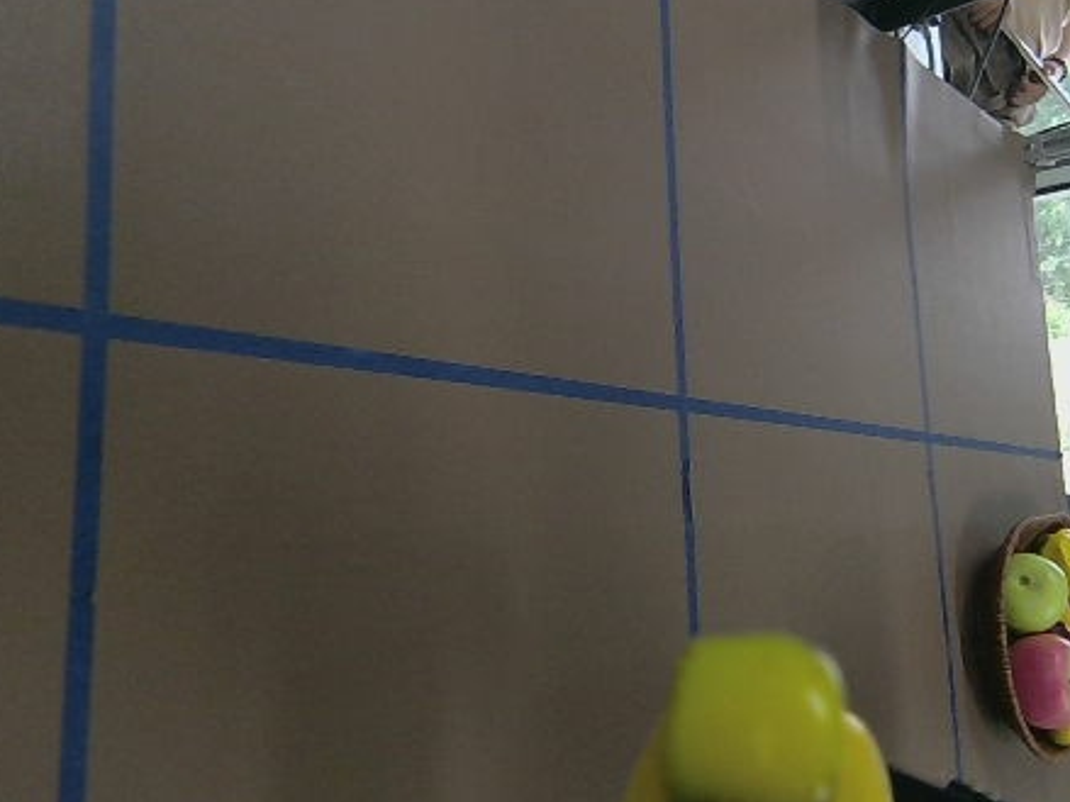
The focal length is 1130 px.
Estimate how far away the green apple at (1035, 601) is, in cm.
100.6
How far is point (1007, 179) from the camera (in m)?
1.242
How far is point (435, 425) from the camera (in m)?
0.545
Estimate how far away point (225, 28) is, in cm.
48.4
